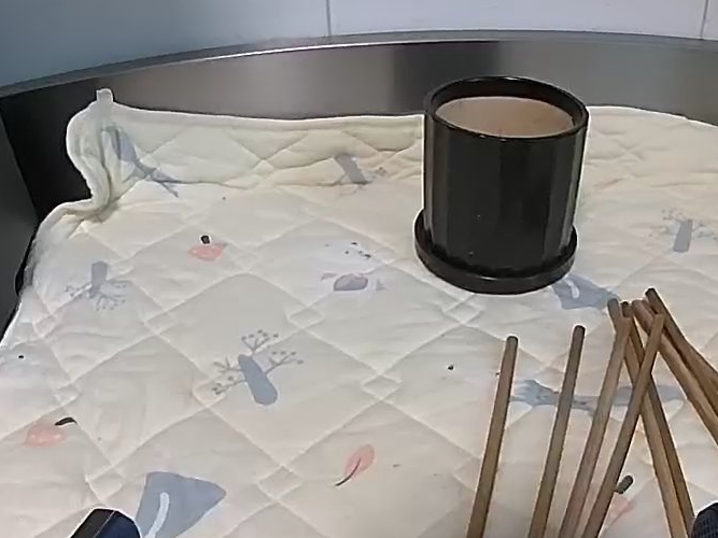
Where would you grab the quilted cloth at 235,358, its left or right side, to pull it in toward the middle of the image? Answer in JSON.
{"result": "right"}
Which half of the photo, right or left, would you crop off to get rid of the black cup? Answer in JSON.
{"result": "right"}
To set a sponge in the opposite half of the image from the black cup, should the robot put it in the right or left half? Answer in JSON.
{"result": "left"}
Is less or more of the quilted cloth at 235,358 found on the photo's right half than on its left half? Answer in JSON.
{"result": "less"}
